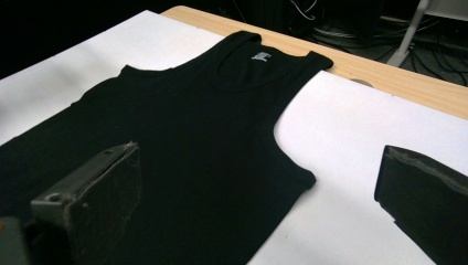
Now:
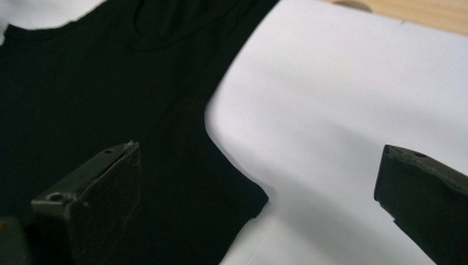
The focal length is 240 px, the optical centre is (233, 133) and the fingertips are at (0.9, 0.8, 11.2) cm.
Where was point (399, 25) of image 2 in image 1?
[390, 96]
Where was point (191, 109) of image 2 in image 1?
[264, 127]
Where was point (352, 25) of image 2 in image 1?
[362, 93]
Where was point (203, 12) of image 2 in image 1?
[267, 74]
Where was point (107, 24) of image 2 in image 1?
[198, 73]
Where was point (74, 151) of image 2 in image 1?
[181, 146]
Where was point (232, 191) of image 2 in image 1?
[293, 174]
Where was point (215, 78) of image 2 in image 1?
[279, 112]
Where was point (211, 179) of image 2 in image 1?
[279, 167]
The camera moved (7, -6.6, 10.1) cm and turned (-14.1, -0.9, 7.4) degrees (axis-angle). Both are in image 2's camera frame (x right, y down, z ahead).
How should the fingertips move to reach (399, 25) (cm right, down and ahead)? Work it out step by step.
Match in image 1: (390, 96)
Lens distortion: small
With the camera's turn undone = (390, 96) rotated by (14.1, 0.9, -7.4) degrees = (398, 8)
Disparity in y = 8 − 25 = -17 px
Pixels from centre = 8 − 133 = -125 px
Depth = (focal length × move down − pixels from centre × move ahead) / disparity = (240 × (-6.6) − (-125) × 10.1) / (-17) = (-1584 − (-1262.5)) / (-17) = -321.5 / (-17) = 18.9 cm
Right of the camera = (x − centre x) × depth / focal length = (399 − 233) × 18.9 / 240 = 13.1 cm
Down from the camera = (y − centre y) × depth / focal length = (25 − 133) × 18.9 / 240 = -8.5 cm
From the fingertips = (right, down, depth) − fingertips = (13.1, -8.5, 18.9) − (0.9, 0.8, 11.2) = (12.2, -9.3, 7.7) cm
Between the fingers? no
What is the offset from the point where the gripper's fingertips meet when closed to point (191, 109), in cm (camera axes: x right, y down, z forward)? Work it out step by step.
Match in image 1: (264, 127)
Lens distortion: small
With the camera's turn undone = (264, 127) rotated by (14.1, 0.9, -7.4) degrees = (264, 62)
Disparity in x = 264 − 191 = 73 px
Pixels from centre = 264 − 233 = 31 px
Depth = (focal length × move right − pixels from centre × move ahead) / disparity = (240 × 7 − 31 × 10.1) / 73 = (1680 − 313.1) / 73 = 1366.9 / 73 = 18.7 cm
Right of the camera = (x − centre x) × depth / focal length = (191 − 233) × 18.7 / 240 = -3.3 cm
Down from the camera = (y − centre y) × depth / focal length = (109 − 133) × 18.7 / 240 = -1.9 cm
From the fingertips = (right, down, depth) − fingertips = (-3.3, -1.9, 18.7) − (0.9, 0.8, 11.2) = (-4.2, -2.7, 7.5) cm
Between the fingers? no
